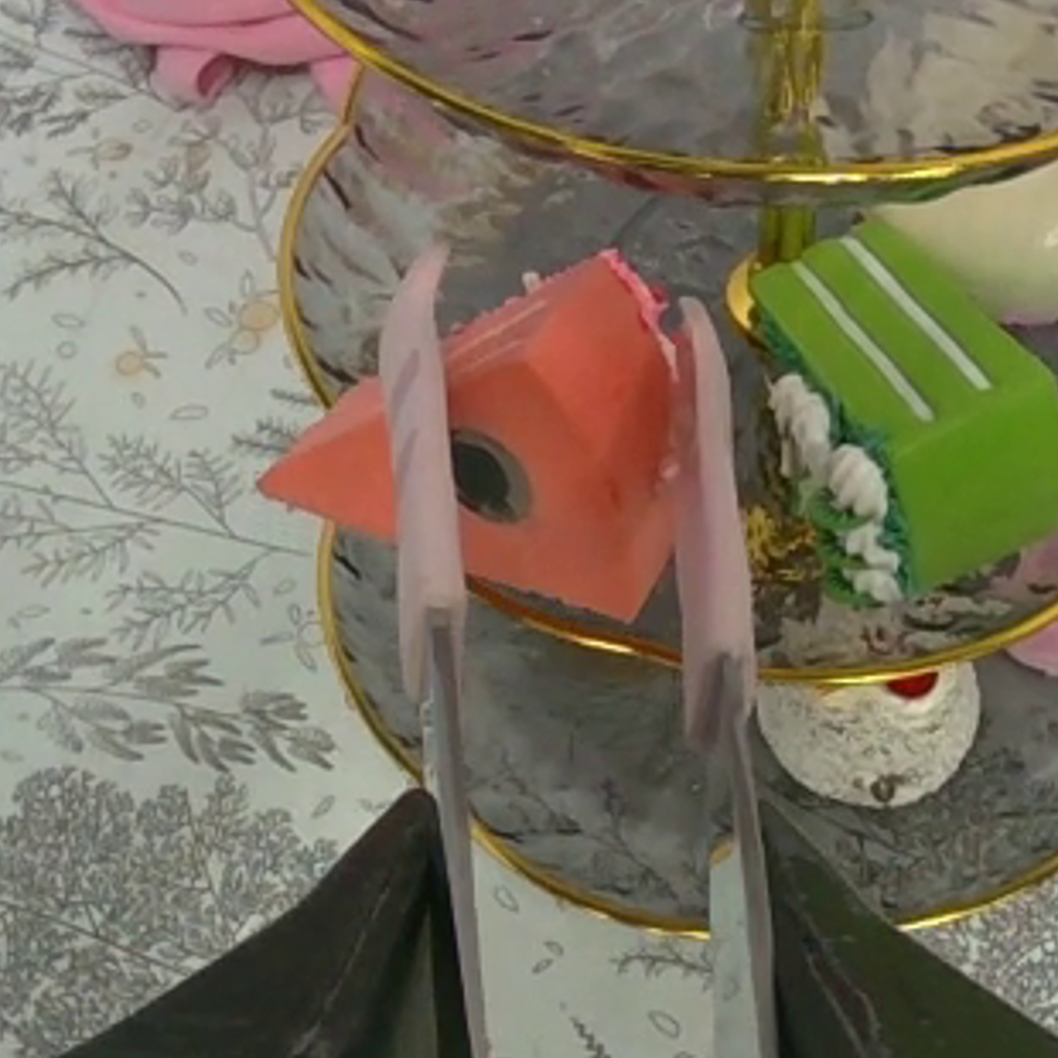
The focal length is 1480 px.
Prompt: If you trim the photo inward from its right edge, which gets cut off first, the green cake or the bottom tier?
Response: the green cake

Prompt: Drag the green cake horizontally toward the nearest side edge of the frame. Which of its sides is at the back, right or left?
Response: left

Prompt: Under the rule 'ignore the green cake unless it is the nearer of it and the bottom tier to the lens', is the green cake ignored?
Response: no

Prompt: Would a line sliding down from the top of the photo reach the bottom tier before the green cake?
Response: no

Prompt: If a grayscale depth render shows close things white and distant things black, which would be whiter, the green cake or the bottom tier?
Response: the green cake

